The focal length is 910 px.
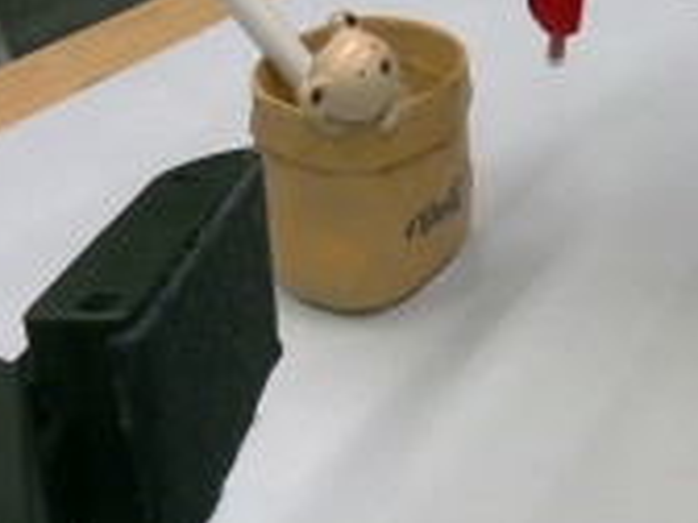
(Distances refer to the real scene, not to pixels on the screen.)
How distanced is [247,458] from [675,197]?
0.201 meters

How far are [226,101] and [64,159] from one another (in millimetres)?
81

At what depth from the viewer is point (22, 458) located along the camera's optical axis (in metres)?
0.068

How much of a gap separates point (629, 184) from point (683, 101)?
0.251 feet

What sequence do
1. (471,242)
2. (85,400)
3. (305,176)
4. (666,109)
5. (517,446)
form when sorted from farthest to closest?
(666,109)
(471,242)
(305,176)
(517,446)
(85,400)

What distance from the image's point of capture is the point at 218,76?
48.7 cm

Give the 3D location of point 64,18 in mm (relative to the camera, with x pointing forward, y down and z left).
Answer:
(2184, -560, 644)

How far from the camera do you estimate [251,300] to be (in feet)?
0.343

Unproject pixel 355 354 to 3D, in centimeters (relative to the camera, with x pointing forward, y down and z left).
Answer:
(31.2, 3.2, -0.3)

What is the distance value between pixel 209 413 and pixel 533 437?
0.197 meters

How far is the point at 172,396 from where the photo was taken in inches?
3.34

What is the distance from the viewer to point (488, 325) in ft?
1.030

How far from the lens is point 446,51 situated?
32.1cm

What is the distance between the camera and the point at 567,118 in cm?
41.6

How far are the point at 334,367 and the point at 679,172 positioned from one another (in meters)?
0.175

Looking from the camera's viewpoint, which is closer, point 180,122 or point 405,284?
point 405,284

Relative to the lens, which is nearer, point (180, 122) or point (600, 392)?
point (600, 392)

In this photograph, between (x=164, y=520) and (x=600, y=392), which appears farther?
(x=600, y=392)

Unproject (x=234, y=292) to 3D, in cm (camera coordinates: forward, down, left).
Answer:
(9.9, 0.3, 1.2)

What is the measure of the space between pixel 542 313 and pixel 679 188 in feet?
0.315

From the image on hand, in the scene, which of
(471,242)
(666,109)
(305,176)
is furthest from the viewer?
(666,109)

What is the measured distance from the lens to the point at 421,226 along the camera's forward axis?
31.2 cm

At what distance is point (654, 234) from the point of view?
1.119 feet
